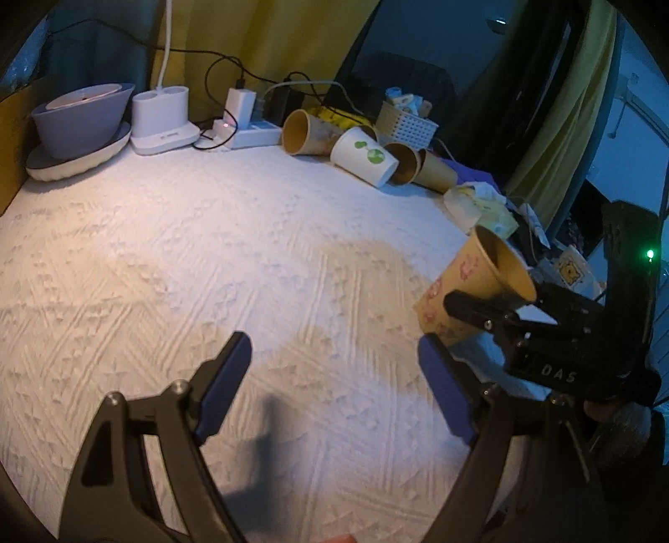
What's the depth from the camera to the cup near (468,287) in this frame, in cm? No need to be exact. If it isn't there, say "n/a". 15 centimetres
